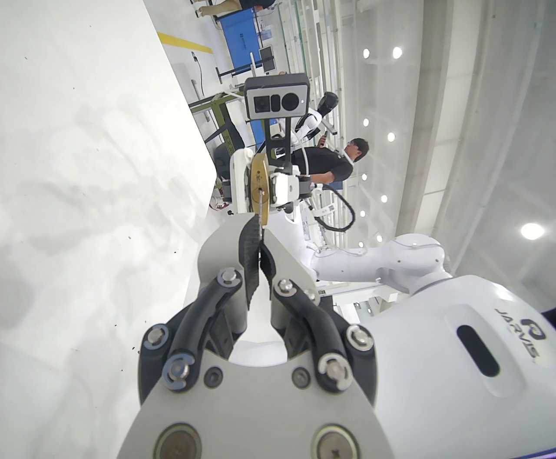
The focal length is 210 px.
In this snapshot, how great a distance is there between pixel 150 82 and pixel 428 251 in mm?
655

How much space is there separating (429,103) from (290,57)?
331.3cm

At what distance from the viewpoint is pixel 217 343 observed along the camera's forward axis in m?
0.080

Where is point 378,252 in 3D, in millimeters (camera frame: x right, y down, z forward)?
(279, 50, 498)

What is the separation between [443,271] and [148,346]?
0.542 meters

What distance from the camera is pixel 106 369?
181 millimetres

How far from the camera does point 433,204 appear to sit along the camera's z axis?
3679mm

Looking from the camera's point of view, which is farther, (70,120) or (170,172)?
(170,172)

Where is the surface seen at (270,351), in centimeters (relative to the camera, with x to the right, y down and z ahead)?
(1.4, 21.3, 36.4)

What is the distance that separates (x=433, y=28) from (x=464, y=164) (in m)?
2.002

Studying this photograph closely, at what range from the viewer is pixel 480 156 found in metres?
2.613

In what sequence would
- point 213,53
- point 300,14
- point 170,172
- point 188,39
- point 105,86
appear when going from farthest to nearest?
point 300,14
point 213,53
point 188,39
point 170,172
point 105,86

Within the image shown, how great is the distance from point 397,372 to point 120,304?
1.214 feet

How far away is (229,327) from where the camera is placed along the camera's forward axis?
89mm

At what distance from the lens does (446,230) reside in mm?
3419

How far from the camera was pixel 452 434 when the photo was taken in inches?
8.50

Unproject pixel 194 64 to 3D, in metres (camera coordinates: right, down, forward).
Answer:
(-0.923, -2.265, 2.704)

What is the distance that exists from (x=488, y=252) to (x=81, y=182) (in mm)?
4258

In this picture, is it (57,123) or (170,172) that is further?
(170,172)

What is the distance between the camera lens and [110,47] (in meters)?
0.271

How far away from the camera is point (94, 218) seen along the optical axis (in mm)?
208

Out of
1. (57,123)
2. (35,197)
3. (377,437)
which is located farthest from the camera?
(57,123)

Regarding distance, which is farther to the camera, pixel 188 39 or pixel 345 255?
pixel 188 39
